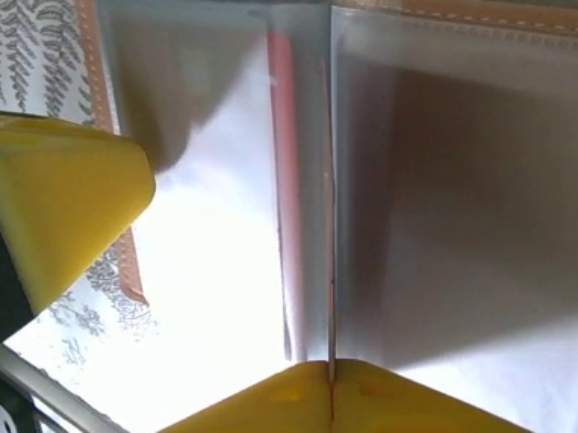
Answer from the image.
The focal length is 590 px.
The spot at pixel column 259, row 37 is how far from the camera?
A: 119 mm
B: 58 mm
A
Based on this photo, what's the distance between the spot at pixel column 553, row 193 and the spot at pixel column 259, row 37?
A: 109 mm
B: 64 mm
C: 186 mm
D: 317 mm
B
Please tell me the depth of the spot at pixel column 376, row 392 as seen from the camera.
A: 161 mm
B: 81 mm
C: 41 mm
B
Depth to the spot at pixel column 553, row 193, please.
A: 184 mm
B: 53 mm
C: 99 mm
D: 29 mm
C
